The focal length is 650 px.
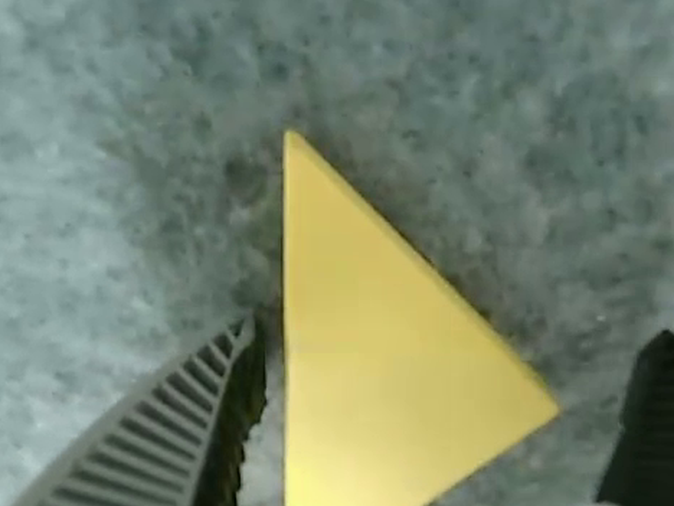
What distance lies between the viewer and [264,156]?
0.363 feet

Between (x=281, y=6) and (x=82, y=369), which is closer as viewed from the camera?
(x=281, y=6)

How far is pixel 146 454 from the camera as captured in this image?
0.089 m

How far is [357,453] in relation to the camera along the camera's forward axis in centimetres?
12.2

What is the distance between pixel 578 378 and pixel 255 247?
2.69 inches

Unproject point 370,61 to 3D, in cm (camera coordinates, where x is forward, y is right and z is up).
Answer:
(10.5, 0.5, 3.1)

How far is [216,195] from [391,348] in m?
0.041

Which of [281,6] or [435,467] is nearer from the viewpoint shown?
[281,6]

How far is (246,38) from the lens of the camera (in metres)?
0.103

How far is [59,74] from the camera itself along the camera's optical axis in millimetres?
105

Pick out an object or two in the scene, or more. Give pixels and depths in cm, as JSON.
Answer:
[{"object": "yellow triangle", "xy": [379, 382], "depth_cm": 11.7}]

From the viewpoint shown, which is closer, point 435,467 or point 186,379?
point 186,379

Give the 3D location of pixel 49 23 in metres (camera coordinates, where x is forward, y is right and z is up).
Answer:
(0.102, -0.045, 0.036)

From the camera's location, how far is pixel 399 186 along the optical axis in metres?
0.113

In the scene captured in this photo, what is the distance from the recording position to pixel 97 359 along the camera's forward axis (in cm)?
12.5

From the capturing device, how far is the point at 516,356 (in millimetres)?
123

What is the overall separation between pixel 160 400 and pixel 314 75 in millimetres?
56
